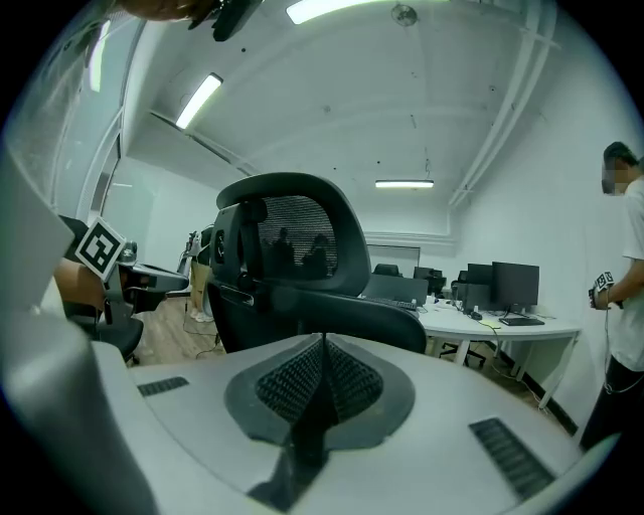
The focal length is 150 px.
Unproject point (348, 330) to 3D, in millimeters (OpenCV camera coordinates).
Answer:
(32, 93, 182)

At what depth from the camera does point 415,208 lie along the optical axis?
3739mm

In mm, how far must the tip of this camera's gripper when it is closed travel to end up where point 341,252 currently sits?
126

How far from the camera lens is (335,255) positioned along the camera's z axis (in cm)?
21.5

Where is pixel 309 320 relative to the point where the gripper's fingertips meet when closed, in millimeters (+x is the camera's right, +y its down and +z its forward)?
(-12, 33, 91)

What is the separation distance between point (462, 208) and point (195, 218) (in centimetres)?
645.3

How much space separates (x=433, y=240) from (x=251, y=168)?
536.2 centimetres

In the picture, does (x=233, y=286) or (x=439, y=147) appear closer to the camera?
(x=233, y=286)

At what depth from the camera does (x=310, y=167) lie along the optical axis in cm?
359.5

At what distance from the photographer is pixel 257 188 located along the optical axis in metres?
0.20

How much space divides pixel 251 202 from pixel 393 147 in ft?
11.29

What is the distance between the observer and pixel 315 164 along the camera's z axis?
3.45m

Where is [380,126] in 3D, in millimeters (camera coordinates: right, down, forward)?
(979, -2255, 2030)

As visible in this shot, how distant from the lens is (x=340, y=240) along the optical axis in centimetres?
21.1

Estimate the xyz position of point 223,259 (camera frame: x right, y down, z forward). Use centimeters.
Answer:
(-14.6, 0.2, 19.9)

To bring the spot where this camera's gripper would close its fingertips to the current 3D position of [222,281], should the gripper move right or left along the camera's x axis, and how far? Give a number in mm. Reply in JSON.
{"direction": "left", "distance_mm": 148}

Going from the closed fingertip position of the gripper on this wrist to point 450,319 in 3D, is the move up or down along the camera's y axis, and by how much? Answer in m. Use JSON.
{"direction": "down", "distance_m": 0.388}

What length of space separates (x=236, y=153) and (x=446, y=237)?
18.893 feet

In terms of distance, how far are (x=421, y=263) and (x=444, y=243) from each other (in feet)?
2.73

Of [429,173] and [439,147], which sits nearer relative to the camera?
[439,147]

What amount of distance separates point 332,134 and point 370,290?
283.9 centimetres

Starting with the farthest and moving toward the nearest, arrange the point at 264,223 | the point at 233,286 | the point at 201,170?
the point at 201,170
the point at 264,223
the point at 233,286

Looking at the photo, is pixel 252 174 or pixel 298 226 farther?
pixel 252 174

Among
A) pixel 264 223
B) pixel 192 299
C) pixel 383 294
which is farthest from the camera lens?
pixel 192 299

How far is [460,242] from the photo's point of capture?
3075 millimetres

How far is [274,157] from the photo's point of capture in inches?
128.18

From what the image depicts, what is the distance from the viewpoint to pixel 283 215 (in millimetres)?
218
